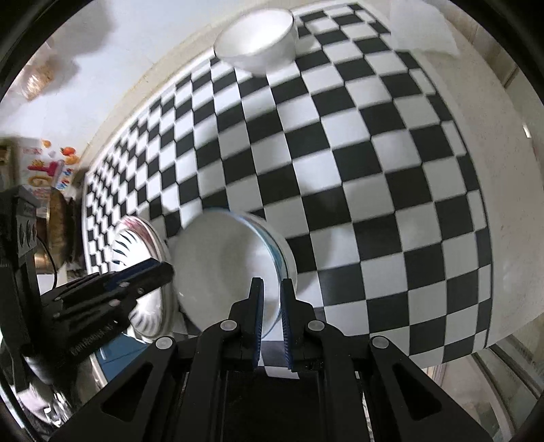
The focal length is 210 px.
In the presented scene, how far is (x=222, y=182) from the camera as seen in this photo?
264 mm

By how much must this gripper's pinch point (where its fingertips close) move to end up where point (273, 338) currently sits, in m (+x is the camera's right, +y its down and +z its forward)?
(0.003, 0.094, 0.104)

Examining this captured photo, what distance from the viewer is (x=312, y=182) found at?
0.710ft

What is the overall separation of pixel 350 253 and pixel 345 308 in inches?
2.33

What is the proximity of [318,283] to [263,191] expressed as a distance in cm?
12.0

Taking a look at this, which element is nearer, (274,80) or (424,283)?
(424,283)

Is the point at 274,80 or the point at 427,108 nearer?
the point at 427,108

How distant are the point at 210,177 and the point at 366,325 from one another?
0.878ft

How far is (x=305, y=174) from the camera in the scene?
0.720 ft

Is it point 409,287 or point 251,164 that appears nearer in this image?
point 409,287

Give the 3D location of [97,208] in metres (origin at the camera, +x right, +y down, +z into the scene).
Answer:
(-0.517, -0.070, 0.463)

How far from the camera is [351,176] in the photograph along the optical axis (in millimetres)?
200

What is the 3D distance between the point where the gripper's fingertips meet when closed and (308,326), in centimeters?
5.6

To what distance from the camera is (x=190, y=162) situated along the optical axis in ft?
0.948

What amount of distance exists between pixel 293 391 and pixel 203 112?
0.433 metres

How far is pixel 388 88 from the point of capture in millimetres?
174

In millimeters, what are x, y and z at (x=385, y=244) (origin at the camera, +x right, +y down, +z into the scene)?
(115, 13, 186)

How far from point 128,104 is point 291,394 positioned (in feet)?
2.238

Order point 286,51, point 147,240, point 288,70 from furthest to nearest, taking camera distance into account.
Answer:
point 147,240 → point 288,70 → point 286,51

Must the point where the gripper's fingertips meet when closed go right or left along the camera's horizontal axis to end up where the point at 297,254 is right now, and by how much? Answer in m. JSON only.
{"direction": "right", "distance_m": 0.028}

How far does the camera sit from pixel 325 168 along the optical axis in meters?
0.210

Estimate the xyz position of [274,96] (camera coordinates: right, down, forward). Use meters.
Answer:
(0.005, -0.178, 0.233)

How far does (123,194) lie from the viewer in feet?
1.250

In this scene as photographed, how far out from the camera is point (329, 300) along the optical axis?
20.9cm

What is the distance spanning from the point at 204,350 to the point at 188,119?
349mm

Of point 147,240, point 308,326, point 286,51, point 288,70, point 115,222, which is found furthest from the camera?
point 115,222

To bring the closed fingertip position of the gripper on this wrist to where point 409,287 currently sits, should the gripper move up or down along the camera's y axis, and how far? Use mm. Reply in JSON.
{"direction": "down", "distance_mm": 21}
